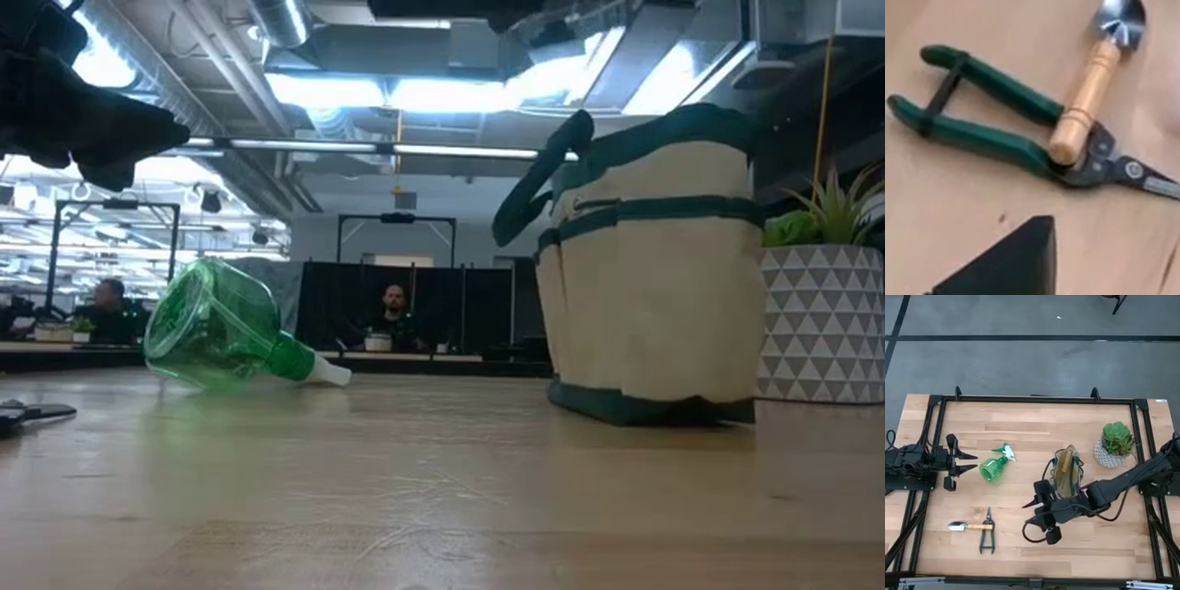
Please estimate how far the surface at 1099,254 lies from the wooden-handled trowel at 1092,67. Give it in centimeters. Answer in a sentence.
The surface at 1099,254 and the wooden-handled trowel at 1092,67 sit about 11 centimetres from each other.
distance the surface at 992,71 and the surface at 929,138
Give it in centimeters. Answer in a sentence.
The Euclidean distance from the surface at 992,71 to the surface at 929,138 measures 5 centimetres.
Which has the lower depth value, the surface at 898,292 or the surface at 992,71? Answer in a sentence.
Of the surface at 898,292 and the surface at 992,71, the one in front from the camera's view is the surface at 898,292.
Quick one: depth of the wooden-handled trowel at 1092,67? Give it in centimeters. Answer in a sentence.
Judging by eye, the wooden-handled trowel at 1092,67 is 34 centimetres from the camera.
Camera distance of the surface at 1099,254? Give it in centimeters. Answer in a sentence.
From the viewpoint of this photo, the surface at 1099,254 is 29 centimetres away.
